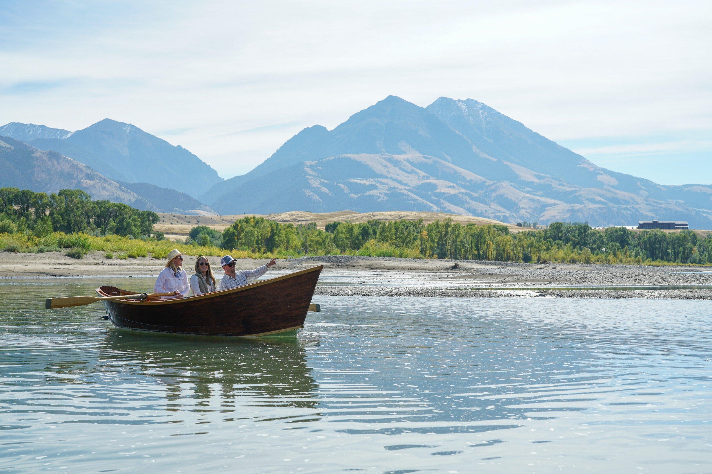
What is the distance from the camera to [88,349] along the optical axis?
14656 millimetres

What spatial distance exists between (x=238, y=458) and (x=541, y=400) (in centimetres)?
524

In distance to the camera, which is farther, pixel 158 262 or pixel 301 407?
pixel 158 262

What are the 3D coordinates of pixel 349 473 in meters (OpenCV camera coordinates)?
(-0.07, 2.56, 6.36)

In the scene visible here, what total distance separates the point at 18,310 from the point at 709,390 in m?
22.0

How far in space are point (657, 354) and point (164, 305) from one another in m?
12.8

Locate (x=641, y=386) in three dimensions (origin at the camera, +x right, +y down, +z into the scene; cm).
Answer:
(520, 273, 1070)

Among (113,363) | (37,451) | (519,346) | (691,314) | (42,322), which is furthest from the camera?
(691,314)

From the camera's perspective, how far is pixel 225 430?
7859 mm

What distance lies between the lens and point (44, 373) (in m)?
11.6

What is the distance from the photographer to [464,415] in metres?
8.61

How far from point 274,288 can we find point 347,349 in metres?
2.71

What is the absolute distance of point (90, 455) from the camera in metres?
6.84

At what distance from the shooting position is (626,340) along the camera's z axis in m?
16.2

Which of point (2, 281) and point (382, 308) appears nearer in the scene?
point (382, 308)

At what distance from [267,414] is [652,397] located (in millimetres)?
6395

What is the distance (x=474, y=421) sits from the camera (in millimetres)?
8328

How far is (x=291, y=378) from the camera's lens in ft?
36.8

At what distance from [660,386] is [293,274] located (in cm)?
892

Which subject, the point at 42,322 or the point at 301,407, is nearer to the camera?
the point at 301,407

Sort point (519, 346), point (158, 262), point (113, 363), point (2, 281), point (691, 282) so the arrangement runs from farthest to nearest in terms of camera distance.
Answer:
point (158, 262) → point (691, 282) → point (2, 281) → point (519, 346) → point (113, 363)

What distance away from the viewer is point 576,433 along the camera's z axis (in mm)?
7820

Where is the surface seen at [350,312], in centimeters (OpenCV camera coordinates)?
(-20, 295, 2289)
